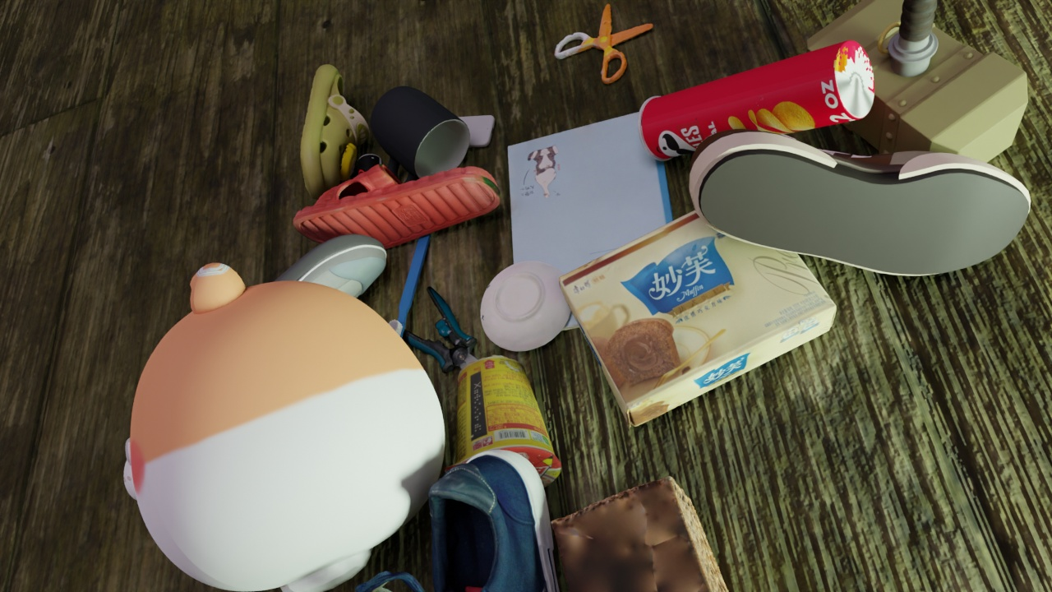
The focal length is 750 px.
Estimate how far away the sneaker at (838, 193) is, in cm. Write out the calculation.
Edges: (688, 184), (1023, 225)
Real size parallel to the image plane ≈ 30.4 cm
Size in pixels = sqrt((1023 - 688)^2 + (225 - 184)^2) = 337 px
Distance from the camera = focal length * real size / size in pixels = 750 * 30.4 / 337 = 67.7 cm
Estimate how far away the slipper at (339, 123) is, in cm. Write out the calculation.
Edges: (339, 71), (312, 197)
Real size parallel to the image plane ≈ 16.7 cm
Size in pixels = sqrt((339 - 312)^2 + (197 - 71)^2) = 129 px
Distance from the camera = focal length * real size / size in pixels = 750 * 16.7 / 129 = 97.1 cm
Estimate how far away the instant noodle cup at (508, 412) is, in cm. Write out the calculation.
Edges: (467, 364), (553, 481)
Real size parallel to the image plane ≈ 13.8 cm
Size in pixels = sqrt((553 - 467)^2 + (481 - 364)^2) = 145 px
Distance from the camera = focal length * real size / size in pixels = 750 * 13.8 / 145 = 71.4 cm
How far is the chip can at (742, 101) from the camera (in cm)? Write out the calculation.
Edges: (642, 140), (874, 74)
Real size parallel to the image plane ≈ 23.3 cm
Size in pixels = sqrt((874 - 642)^2 + (140 - 74)^2) = 241 px
Distance from the camera = focal length * real size / size in pixels = 750 * 23.3 / 241 = 72.5 cm
